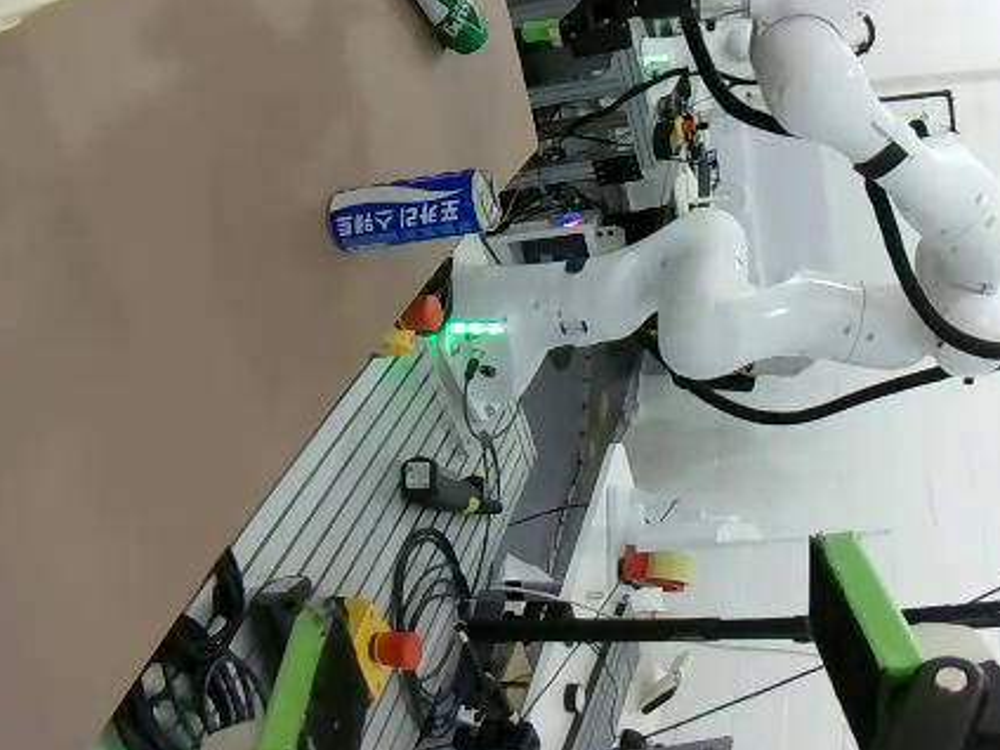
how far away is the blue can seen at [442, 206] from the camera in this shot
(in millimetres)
659 mm
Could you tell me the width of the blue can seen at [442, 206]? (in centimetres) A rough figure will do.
5 cm
